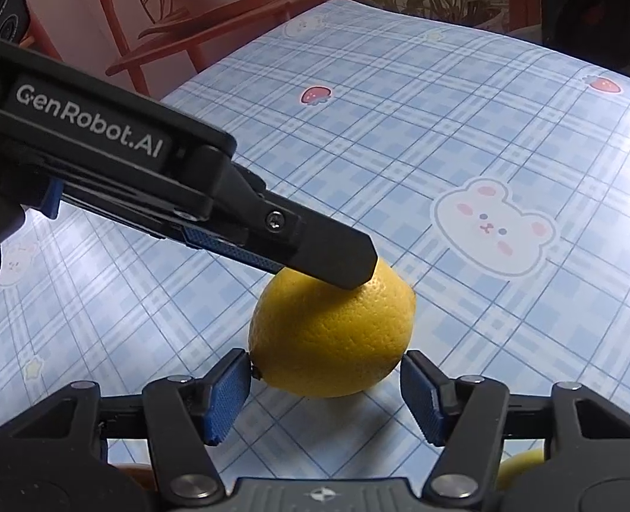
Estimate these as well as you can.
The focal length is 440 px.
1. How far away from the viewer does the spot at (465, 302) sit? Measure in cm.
17.6 cm
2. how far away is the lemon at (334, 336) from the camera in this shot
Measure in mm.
120 mm
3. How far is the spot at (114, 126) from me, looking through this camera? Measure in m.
0.073 m
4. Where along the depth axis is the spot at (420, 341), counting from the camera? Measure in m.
0.172 m
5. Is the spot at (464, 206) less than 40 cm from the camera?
yes
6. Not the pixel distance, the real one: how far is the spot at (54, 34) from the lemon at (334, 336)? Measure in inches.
30.7 in
